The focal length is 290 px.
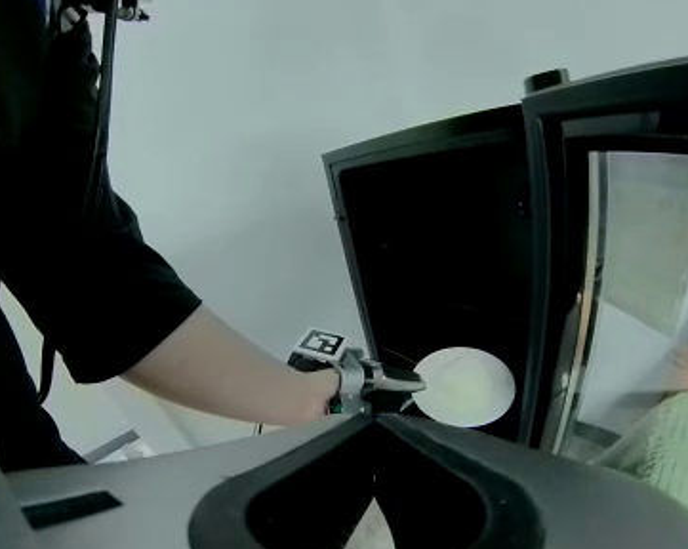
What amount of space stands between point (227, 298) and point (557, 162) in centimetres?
74.9

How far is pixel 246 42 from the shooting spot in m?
0.641

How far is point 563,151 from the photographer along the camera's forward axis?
0.488 ft

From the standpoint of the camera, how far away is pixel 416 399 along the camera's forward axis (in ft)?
1.270

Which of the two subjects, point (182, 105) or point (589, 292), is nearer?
point (589, 292)

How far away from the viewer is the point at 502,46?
55.6cm

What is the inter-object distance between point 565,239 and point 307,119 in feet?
2.547

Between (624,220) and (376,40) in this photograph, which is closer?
(624,220)

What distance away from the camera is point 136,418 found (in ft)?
2.144

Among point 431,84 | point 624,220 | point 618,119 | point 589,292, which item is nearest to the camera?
point 618,119

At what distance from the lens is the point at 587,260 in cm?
16.1

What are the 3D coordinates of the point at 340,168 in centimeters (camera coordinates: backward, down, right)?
(-43.9, -16.7, -0.8)

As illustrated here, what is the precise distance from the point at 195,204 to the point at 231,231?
111 mm

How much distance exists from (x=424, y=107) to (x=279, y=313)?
0.755m

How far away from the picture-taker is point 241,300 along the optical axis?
759 mm

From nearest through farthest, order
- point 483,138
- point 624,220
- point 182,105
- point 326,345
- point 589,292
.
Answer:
point 624,220 → point 589,292 → point 483,138 → point 326,345 → point 182,105

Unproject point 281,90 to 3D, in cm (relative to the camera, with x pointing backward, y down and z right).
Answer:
(-71.6, -50.5, -18.1)

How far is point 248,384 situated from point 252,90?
0.728 metres

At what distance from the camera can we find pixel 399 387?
1.233 feet

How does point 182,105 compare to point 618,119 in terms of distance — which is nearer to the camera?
point 618,119

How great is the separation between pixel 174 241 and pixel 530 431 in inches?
30.70

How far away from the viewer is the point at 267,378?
0.312 m

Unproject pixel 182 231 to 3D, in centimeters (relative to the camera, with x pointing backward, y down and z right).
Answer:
(-66.2, -10.5, -39.7)
